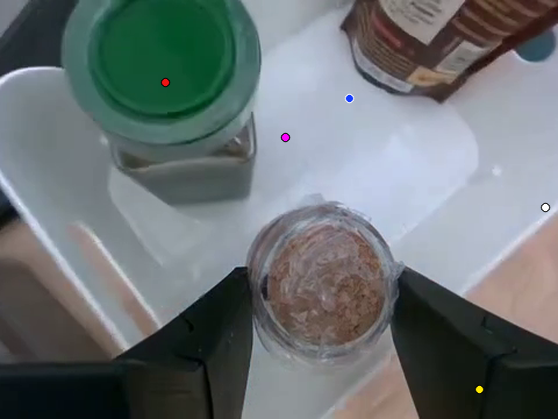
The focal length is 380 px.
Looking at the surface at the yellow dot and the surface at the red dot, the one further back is the surface at the red dot.
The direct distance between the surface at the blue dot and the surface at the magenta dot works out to 0.043 m.
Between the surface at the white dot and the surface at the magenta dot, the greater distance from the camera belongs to the surface at the magenta dot.
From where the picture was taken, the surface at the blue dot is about 0.206 m away.
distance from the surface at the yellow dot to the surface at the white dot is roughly 0.093 m
